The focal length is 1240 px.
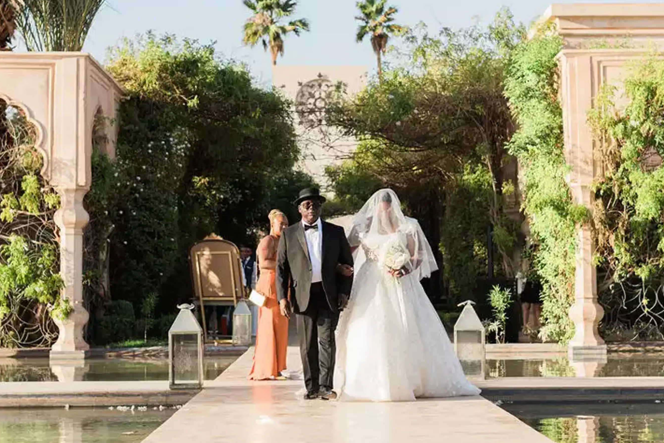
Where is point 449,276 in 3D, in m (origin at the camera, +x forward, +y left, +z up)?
(26.89, -2.54, -1.19)

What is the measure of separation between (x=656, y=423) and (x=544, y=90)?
31.8 ft

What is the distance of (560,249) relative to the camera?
17.5 metres

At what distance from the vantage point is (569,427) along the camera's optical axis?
9737 millimetres

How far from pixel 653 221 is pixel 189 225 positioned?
1005 cm

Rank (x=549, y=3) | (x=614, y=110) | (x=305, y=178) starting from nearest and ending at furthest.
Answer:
(x=614, y=110)
(x=549, y=3)
(x=305, y=178)

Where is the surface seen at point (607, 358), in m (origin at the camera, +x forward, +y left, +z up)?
(16.55, -3.68, -1.83)

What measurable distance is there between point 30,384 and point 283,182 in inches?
848

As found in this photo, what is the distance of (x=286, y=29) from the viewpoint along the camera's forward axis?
158ft

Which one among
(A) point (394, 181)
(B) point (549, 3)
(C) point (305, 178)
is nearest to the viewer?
(B) point (549, 3)

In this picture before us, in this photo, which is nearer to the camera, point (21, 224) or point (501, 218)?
point (21, 224)

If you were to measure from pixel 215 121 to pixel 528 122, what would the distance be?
22.2ft

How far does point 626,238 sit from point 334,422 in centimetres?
978

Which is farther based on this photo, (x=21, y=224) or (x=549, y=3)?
(x=549, y=3)

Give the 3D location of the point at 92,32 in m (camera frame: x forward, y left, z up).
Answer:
(19.72, 3.78, 2.99)

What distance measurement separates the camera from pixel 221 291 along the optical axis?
20.4m

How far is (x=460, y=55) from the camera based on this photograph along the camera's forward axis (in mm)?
23535

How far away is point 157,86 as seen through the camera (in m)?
21.6

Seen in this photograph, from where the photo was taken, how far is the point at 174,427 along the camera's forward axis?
8358mm

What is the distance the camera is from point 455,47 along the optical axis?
23.6 m

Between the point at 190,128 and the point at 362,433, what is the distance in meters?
15.6

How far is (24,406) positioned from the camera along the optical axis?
448 inches

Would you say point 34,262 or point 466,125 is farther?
point 466,125
